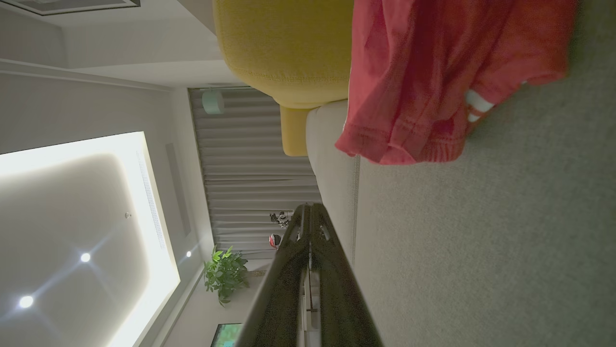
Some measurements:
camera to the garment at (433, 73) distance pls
around 12.7 centimeters
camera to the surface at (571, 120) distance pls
around 9.9 centimeters
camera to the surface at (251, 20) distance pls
around 47.6 centimeters
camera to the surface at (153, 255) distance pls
around 305.5 centimeters
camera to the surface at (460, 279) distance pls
around 17.1 centimeters
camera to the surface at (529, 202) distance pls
around 12.0 centimeters
